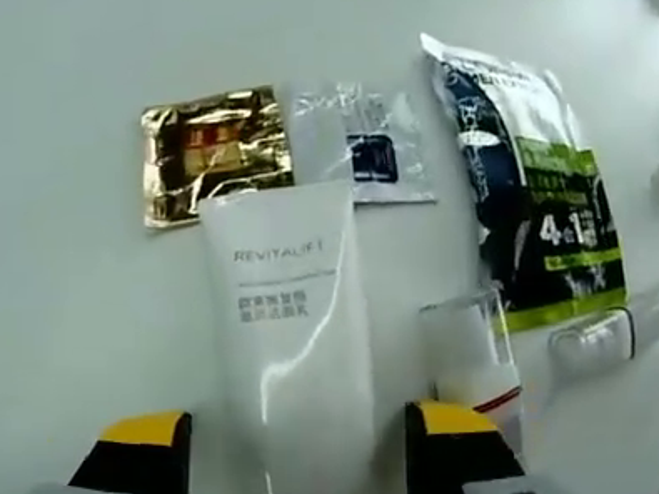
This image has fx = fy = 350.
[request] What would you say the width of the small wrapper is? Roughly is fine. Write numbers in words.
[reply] Six centimetres
